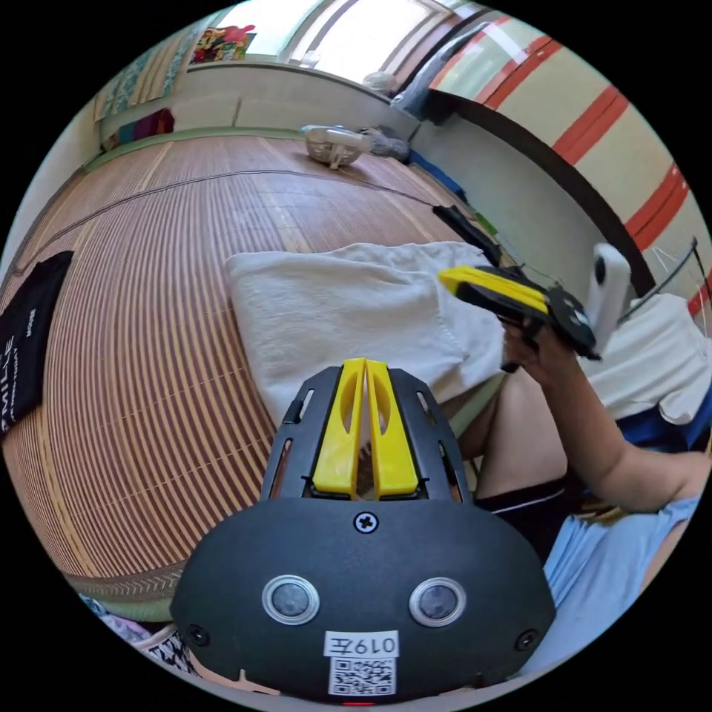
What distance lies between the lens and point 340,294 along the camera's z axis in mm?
307

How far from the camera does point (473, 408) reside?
459 millimetres

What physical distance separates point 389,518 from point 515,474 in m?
0.630

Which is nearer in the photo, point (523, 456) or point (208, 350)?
point (208, 350)

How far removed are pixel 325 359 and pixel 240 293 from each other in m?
0.142

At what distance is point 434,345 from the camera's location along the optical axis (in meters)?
0.393

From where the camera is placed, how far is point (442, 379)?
385 mm

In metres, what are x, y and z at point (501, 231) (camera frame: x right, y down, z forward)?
(1.339, -1.229, 1.471)

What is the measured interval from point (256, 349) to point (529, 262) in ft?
7.182

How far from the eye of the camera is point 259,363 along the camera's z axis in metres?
0.227

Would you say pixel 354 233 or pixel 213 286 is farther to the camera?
pixel 354 233

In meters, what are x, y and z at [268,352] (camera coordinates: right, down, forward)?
(-0.110, -0.010, 0.237)

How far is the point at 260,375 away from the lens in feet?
0.732

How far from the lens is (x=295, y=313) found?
0.268m

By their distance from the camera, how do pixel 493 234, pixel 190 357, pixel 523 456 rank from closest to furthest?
1. pixel 190 357
2. pixel 523 456
3. pixel 493 234

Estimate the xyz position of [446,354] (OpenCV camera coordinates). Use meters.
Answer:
(0.175, -0.013, 0.400)

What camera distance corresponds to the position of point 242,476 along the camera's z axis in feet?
0.671

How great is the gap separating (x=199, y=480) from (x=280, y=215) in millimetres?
546

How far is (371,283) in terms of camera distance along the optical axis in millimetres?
342

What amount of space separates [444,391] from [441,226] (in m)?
0.894

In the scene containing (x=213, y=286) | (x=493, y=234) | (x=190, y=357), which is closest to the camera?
(x=190, y=357)

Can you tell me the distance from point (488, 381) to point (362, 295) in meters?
0.421

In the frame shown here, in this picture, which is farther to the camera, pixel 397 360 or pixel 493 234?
pixel 493 234
